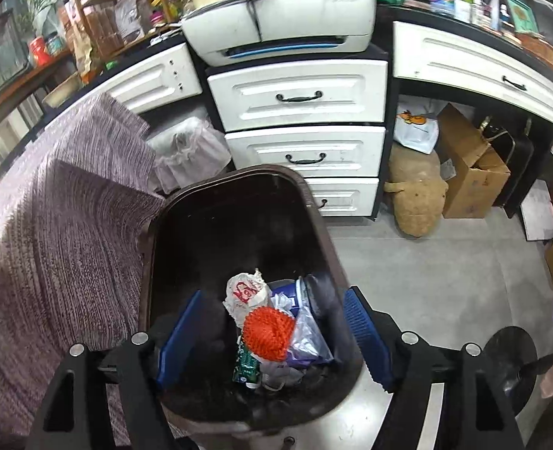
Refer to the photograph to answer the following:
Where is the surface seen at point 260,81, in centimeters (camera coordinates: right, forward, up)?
(-3.9, 49.3, 34.1)

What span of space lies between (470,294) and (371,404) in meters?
0.507

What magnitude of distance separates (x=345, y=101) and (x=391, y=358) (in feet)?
1.901

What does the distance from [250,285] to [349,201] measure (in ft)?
1.535

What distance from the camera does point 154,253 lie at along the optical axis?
260 millimetres

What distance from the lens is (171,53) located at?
0.422 m

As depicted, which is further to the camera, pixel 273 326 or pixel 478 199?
pixel 478 199

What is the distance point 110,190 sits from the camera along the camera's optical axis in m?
0.198

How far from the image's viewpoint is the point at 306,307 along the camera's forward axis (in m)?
0.331

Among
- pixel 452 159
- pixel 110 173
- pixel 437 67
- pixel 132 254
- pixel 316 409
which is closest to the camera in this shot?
pixel 316 409

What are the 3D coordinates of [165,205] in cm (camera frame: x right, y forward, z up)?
(-14.9, 29.8, 2.7)

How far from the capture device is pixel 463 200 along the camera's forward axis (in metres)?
0.709

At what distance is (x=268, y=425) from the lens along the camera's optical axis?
0.429 feet

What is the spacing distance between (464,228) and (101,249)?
1116 millimetres

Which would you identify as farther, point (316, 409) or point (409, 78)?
point (409, 78)

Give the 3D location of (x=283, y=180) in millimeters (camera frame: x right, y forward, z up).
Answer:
(9, 305, 58)

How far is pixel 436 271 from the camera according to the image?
0.692 metres

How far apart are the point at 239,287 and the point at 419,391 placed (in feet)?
1.401

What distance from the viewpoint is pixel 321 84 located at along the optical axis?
19.06 inches

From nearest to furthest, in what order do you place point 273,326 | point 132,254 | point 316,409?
point 316,409 < point 132,254 < point 273,326

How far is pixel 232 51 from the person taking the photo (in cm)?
42.4

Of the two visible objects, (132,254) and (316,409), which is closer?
(316,409)

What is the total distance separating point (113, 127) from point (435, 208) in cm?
85.3
